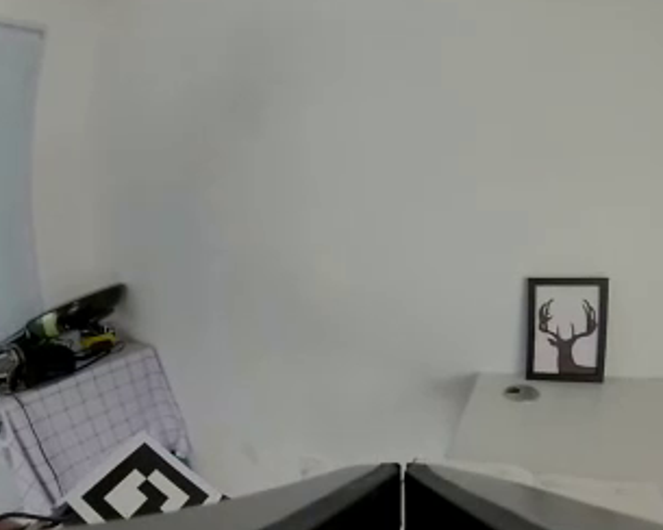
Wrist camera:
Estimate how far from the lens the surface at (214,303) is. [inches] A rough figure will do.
41 inches.

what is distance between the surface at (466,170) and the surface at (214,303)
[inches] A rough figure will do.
33 inches.

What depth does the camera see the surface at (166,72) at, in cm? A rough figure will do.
114 centimetres.

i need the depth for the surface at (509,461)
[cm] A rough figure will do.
33 centimetres.

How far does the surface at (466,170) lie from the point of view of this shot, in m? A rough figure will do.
0.61 metres.

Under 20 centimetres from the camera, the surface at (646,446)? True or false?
False.

